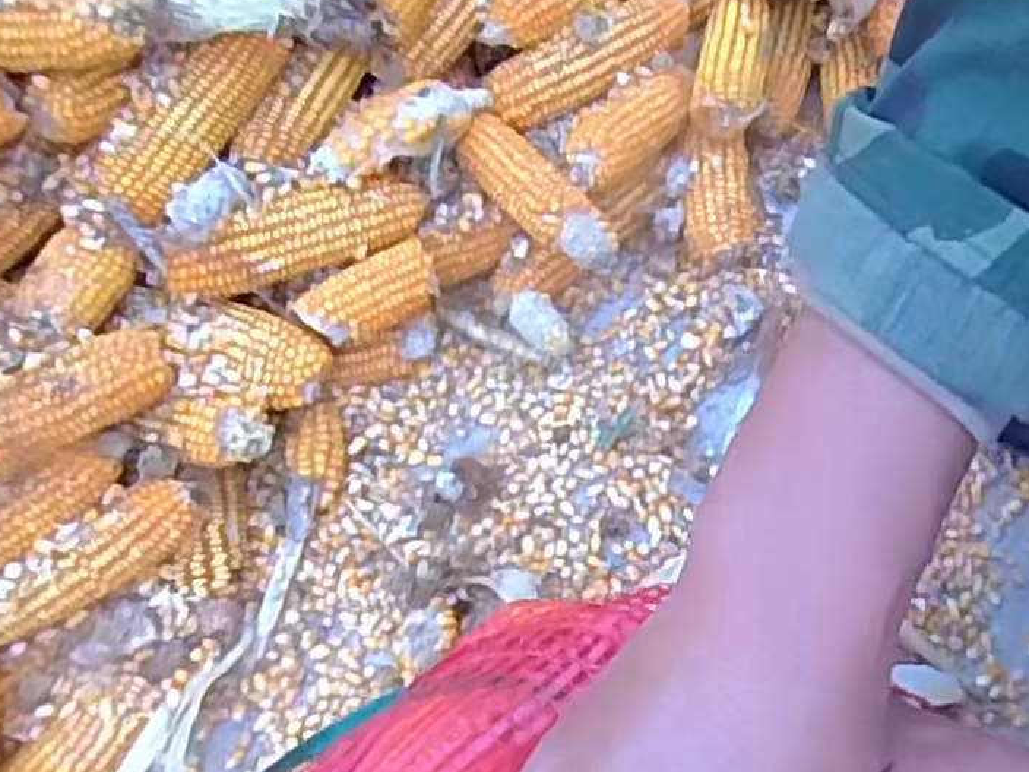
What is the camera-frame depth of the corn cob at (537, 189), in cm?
67.6
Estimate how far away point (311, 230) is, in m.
0.617
